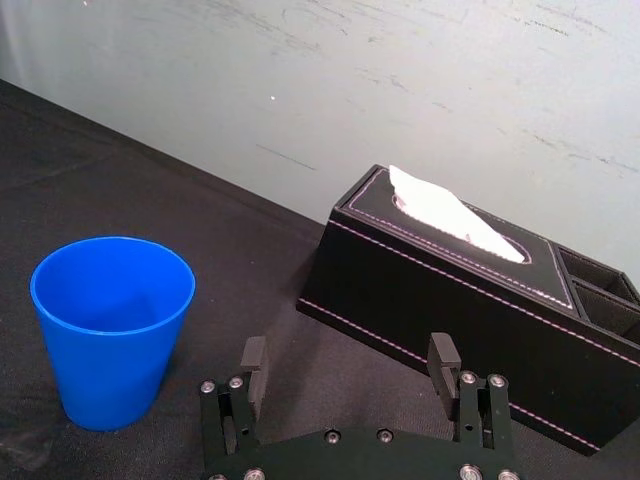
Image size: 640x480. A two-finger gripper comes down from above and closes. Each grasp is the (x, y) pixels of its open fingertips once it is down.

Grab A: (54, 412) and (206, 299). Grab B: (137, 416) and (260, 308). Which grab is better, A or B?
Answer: A

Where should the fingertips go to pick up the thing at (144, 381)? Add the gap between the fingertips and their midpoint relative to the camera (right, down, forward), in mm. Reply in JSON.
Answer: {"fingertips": [[3, 330], [209, 321]], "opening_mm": 85, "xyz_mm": [-96, 37, 183]}

